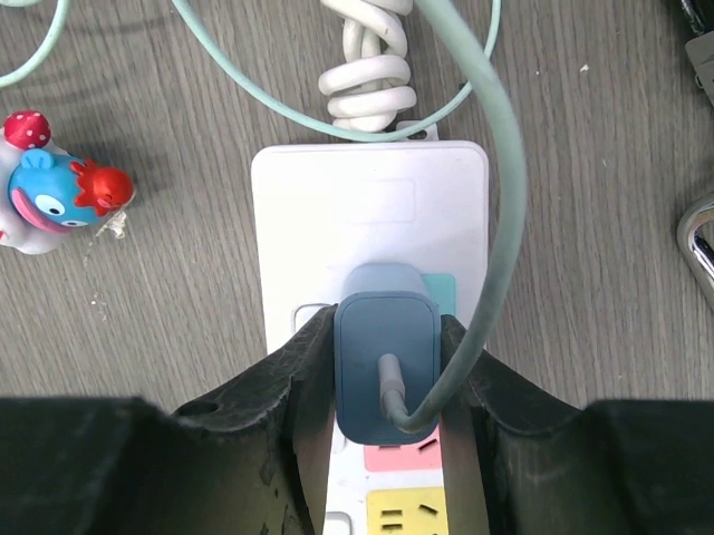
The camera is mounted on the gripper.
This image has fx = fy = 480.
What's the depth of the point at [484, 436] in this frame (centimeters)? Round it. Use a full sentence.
Seen from the camera, the point at [484, 436] lies at a depth of 7cm.
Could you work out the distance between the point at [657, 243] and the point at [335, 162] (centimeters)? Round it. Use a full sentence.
The distance from the point at [657, 243] to the point at [335, 162] is 14cm.
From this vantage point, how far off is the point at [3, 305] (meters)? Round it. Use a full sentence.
The point at [3, 305] has a depth from the camera of 0.20m.
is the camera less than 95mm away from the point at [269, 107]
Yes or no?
no
